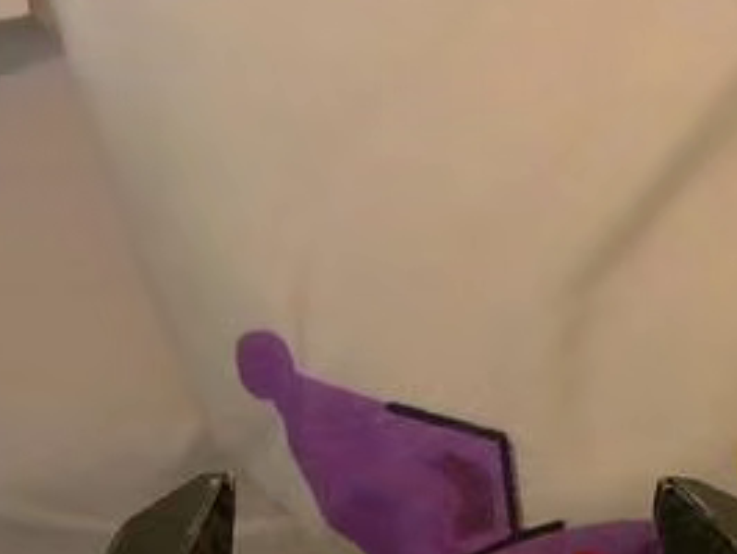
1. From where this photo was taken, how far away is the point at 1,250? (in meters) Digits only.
0.225
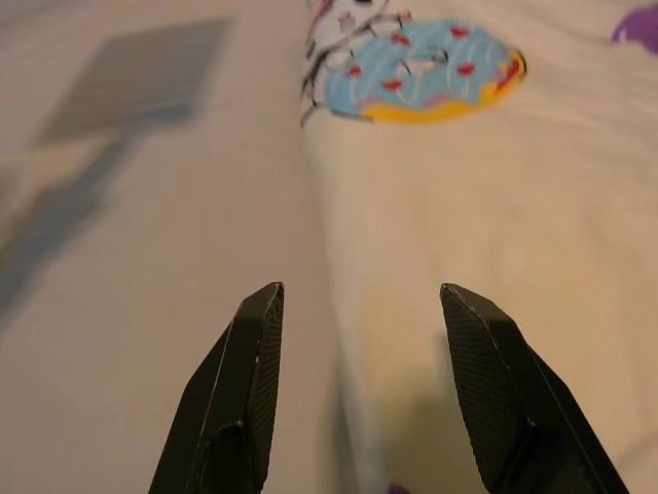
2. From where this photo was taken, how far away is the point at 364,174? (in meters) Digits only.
0.229
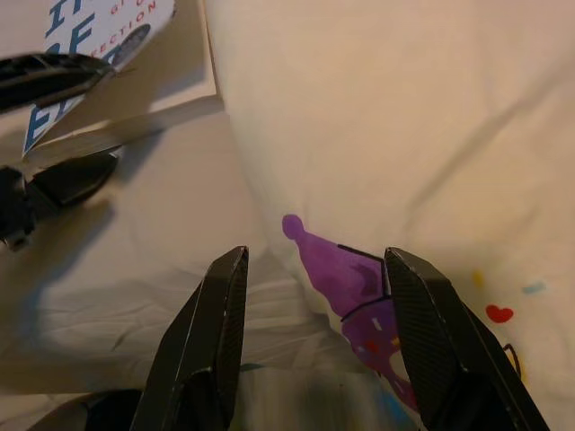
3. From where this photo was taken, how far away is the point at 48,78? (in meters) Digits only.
0.180
